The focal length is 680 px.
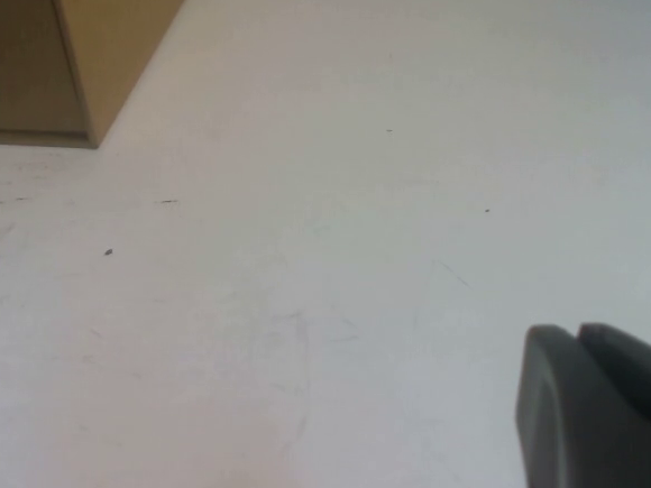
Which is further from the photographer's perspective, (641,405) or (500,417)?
(500,417)

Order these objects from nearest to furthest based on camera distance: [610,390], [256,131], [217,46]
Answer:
[610,390] → [256,131] → [217,46]

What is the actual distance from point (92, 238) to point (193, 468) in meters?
0.144

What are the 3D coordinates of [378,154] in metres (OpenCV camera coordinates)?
(0.031, -0.052, 0.392)

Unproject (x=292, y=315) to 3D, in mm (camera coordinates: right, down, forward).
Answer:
(-15, 32, 298)

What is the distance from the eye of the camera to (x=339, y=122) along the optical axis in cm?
41.9

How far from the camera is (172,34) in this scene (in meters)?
0.517

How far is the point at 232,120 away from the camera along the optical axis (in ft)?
1.386

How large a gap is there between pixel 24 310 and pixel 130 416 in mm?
82

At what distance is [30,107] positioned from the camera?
0.387 meters

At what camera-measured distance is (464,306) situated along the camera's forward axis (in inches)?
11.88

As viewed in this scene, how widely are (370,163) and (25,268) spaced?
0.189 m

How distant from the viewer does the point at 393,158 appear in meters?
0.389

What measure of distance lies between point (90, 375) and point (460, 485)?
150 millimetres

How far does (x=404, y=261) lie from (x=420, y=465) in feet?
0.350

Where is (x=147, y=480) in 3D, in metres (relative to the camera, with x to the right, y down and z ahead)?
(-0.063, 0.084, 0.241)

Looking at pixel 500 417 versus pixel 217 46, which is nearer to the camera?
pixel 500 417

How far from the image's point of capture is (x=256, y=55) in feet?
1.605

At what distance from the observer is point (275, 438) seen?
0.830ft

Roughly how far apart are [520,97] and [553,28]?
0.110 m

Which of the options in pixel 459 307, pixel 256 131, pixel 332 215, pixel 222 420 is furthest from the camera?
pixel 256 131

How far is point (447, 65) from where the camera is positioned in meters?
0.473

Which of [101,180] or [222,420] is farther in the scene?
[101,180]
